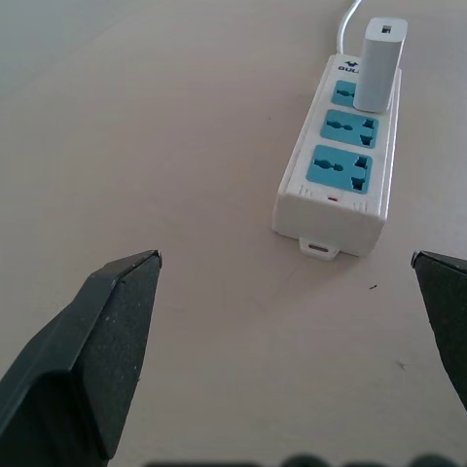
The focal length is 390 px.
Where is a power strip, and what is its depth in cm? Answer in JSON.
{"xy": [331, 206], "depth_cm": 19.7}
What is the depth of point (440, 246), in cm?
22.8
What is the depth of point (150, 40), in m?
0.370
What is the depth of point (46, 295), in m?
0.191
